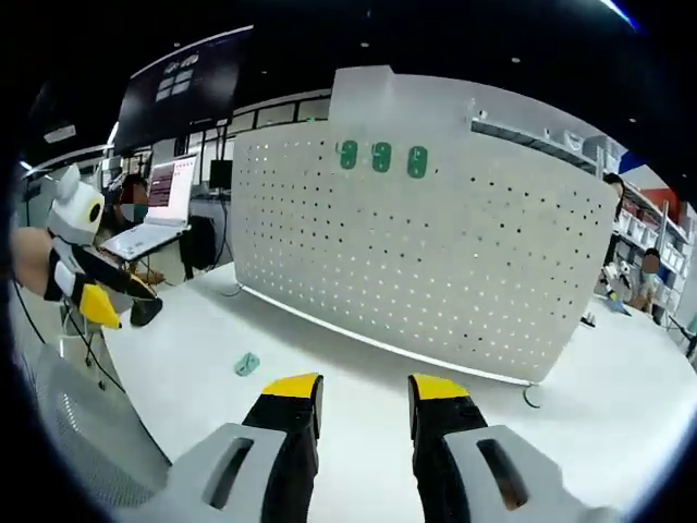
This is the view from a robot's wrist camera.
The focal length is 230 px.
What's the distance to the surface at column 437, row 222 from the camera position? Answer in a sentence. The camera is separated from the surface at column 437, row 222 by 299 mm.
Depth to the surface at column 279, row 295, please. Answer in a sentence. The surface at column 279, row 295 has a depth from the camera of 471 mm.
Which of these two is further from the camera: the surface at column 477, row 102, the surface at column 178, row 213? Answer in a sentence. In this photo, of the surface at column 477, row 102 and the surface at column 178, row 213, the more distant one is the surface at column 477, row 102.
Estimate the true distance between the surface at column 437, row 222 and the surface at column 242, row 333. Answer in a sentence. distance from the surface at column 437, row 222 to the surface at column 242, row 333 is roughly 385 mm
